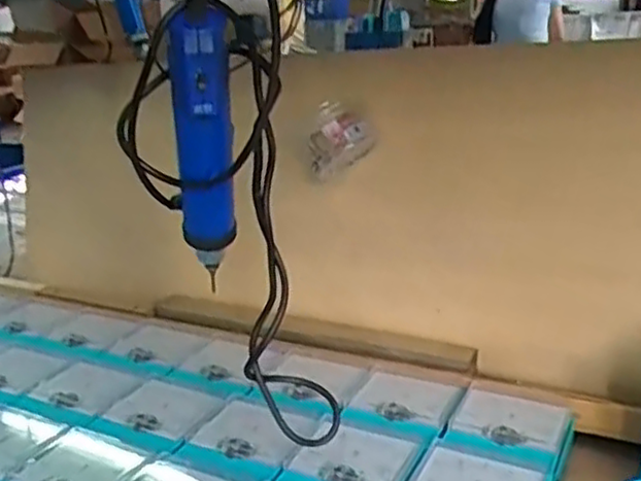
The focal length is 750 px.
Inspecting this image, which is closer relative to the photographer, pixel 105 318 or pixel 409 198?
pixel 409 198

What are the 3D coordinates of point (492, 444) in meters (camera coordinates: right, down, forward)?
(0.151, 0.179, 0.660)

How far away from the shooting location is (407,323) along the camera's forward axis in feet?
2.624

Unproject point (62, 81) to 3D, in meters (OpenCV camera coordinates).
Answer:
(-0.382, -0.235, 1.100)

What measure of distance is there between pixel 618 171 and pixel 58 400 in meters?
0.605

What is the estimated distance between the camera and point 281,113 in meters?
0.774

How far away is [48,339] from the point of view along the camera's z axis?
0.871 metres

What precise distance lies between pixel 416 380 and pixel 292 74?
33.7 cm

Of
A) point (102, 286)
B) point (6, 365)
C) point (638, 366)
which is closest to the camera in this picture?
point (638, 366)

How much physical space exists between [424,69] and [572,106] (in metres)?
0.153

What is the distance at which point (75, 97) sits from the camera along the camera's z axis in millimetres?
1148

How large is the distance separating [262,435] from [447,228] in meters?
0.291

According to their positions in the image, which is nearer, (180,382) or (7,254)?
(180,382)

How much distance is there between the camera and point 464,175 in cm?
79.2

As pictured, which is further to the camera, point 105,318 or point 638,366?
point 105,318

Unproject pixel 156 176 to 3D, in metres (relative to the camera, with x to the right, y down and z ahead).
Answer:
(-0.122, -0.047, 0.553)

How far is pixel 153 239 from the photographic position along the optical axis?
4.391 ft

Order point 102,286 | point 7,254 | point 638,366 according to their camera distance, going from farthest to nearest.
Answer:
point 102,286 → point 7,254 → point 638,366

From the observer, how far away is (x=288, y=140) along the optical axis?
30.37 inches

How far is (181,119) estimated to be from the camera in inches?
20.30

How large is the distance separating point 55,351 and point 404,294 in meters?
0.401

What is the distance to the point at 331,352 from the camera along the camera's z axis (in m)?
0.818

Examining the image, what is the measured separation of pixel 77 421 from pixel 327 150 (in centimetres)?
36.0
